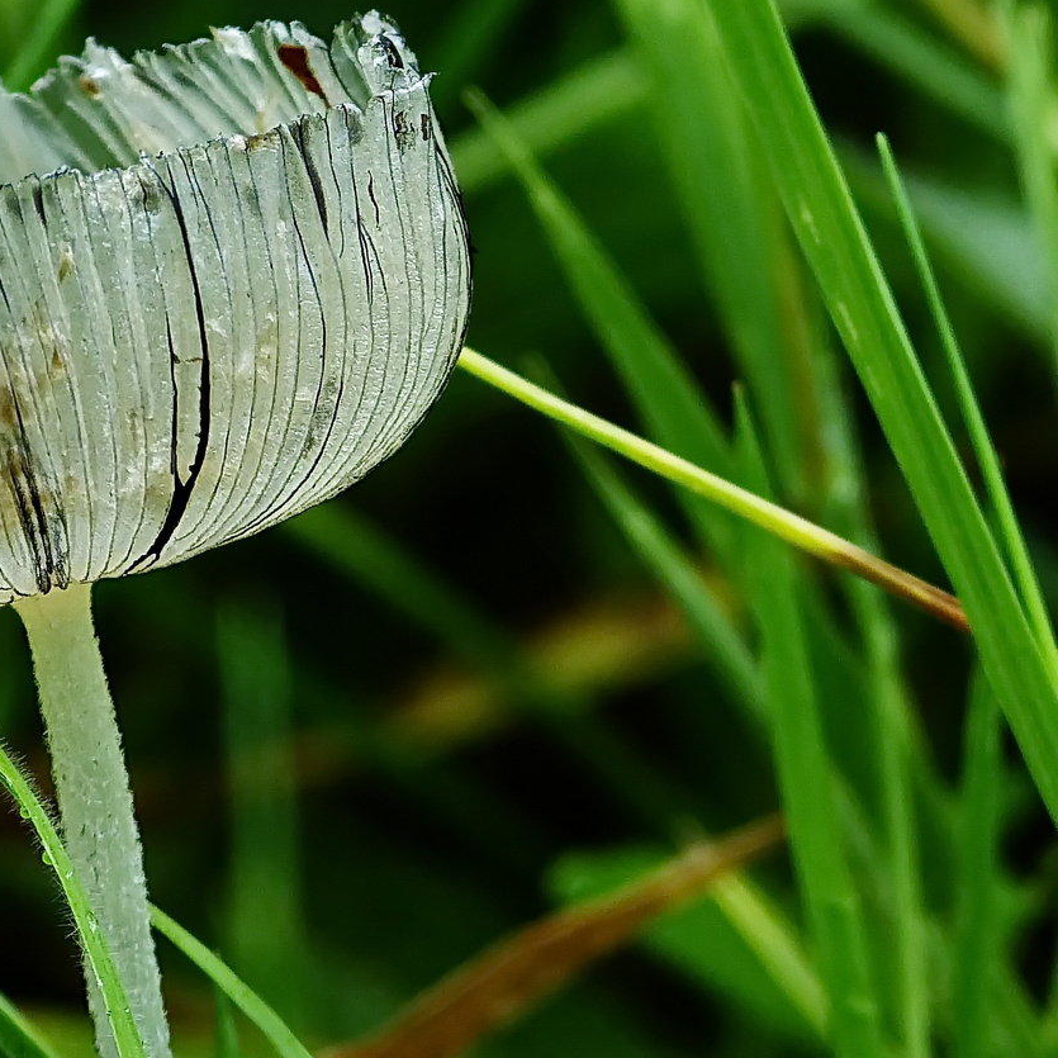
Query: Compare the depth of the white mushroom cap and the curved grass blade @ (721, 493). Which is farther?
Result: the curved grass blade
